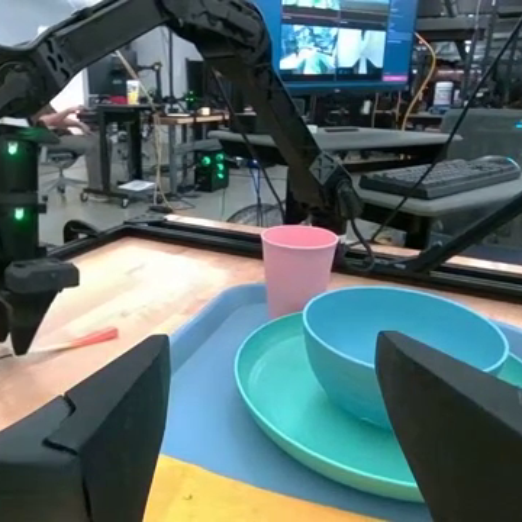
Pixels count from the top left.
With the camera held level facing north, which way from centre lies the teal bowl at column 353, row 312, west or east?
east
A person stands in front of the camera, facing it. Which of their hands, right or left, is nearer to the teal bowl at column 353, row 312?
left
